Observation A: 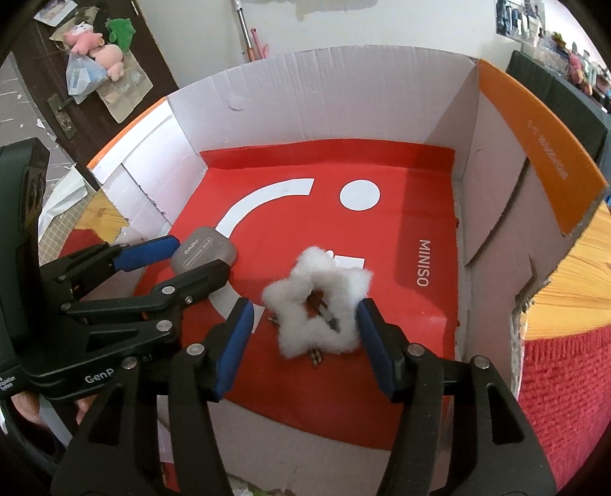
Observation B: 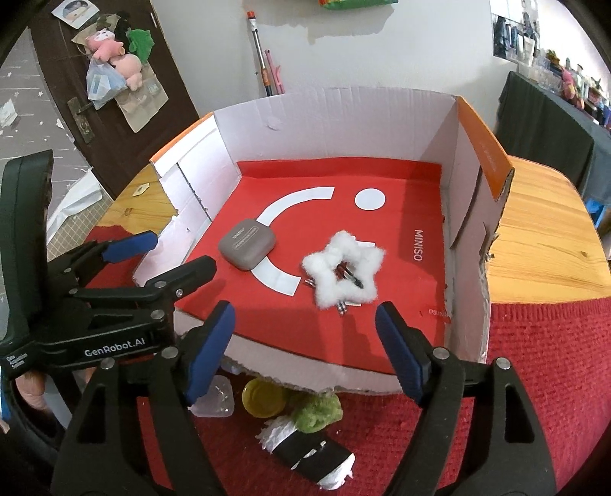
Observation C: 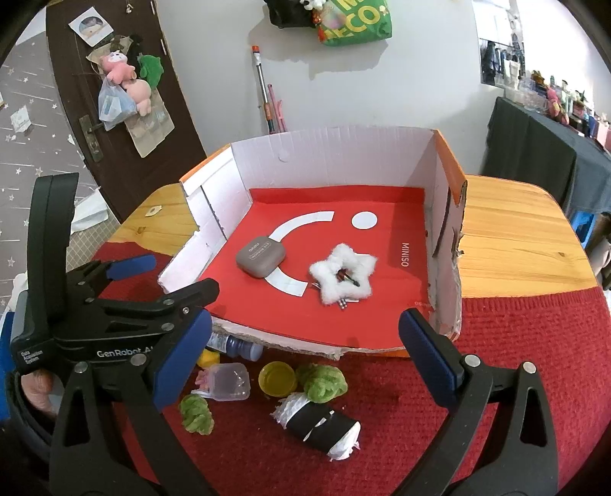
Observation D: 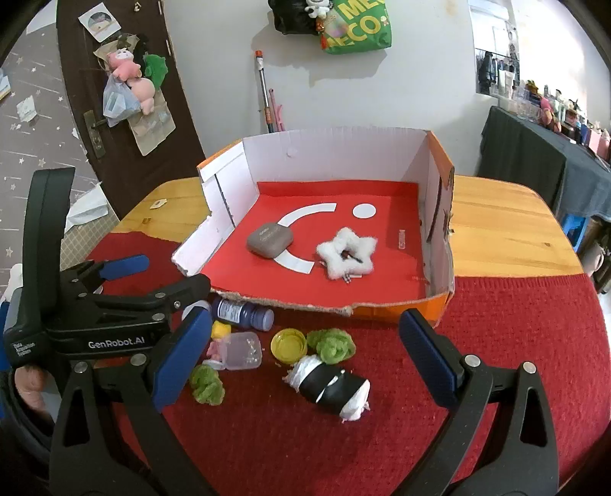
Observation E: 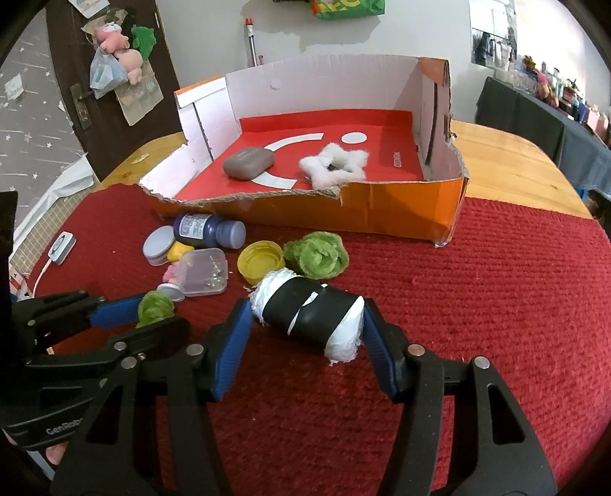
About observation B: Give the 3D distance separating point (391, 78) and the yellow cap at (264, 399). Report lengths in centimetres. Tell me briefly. Roughly 124.1 cm in a straight line.
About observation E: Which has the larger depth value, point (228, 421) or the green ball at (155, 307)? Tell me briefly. Looks like the green ball at (155, 307).
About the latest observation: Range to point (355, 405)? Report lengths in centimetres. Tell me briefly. Estimated at 9.2 cm.
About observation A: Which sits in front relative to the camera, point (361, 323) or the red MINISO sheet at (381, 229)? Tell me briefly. Point (361, 323), by the look of it.
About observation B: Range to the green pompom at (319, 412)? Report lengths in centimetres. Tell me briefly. About 10.8 cm.
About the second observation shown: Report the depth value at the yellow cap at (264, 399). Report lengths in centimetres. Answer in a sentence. I'd say 13.7 cm.
